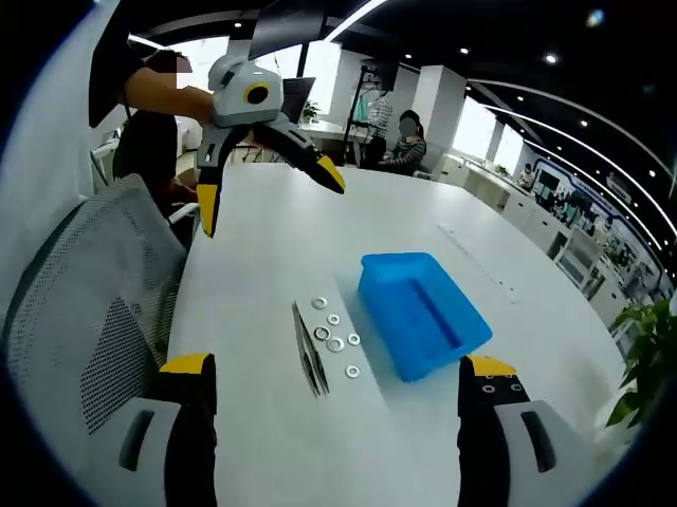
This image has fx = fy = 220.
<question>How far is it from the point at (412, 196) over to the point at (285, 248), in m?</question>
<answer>0.518</answer>
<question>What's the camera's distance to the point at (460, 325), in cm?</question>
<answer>25.8</answer>
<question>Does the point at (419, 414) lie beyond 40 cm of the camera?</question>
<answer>Nope</answer>
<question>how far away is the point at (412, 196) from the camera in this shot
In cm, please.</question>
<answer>70.4</answer>
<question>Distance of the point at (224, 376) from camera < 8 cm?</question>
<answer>Nope</answer>
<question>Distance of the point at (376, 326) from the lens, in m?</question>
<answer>0.265</answer>
